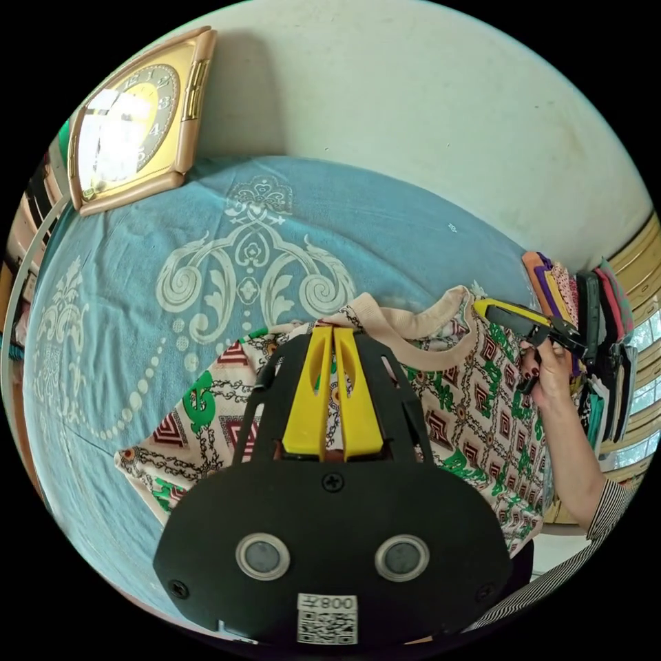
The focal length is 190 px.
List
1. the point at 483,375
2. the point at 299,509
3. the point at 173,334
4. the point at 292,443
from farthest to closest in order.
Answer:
1. the point at 483,375
2. the point at 173,334
3. the point at 292,443
4. the point at 299,509

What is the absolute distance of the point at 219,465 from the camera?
6.26 inches

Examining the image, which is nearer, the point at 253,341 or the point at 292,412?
the point at 292,412

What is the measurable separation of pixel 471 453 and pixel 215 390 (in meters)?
0.378

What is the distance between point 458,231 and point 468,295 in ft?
0.768

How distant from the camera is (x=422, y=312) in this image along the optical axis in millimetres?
277

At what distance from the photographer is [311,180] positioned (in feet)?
1.097

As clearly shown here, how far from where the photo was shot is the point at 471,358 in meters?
0.279

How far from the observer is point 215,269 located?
0.232 meters

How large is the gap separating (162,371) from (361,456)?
9.68 inches

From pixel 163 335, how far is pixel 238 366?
0.385 ft

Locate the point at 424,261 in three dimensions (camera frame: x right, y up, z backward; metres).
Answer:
(0.173, 0.142, -0.326)

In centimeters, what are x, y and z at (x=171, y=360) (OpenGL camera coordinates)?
(-19.6, -2.9, -18.5)

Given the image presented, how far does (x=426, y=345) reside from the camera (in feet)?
0.865

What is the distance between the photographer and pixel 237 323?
22.0 centimetres

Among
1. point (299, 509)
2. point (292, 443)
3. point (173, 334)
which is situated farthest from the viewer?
point (173, 334)

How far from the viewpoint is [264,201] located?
28.7 cm

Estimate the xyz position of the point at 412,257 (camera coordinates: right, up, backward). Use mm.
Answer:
(147, 144, -320)

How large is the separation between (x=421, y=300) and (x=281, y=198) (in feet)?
1.016

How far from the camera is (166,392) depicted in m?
0.173

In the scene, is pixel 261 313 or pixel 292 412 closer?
pixel 292 412

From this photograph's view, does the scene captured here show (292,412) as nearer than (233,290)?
Yes

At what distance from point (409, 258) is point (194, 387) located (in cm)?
37.9
